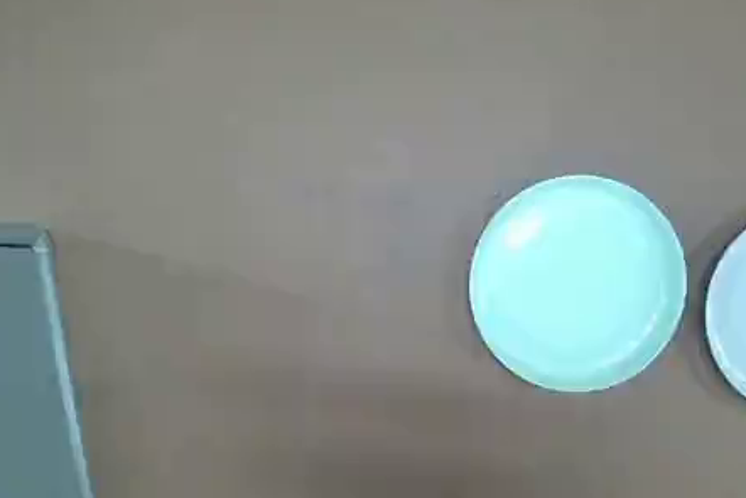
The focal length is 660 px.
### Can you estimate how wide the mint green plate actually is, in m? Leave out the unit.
0.185

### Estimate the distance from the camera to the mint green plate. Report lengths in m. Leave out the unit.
0.572

